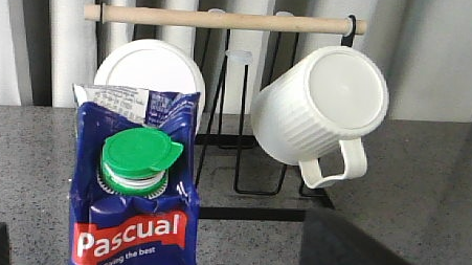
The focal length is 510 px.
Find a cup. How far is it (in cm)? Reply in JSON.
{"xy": [318, 110], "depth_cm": 38.7}
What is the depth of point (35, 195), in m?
0.48
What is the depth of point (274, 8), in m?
0.61
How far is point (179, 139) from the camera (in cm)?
23.2
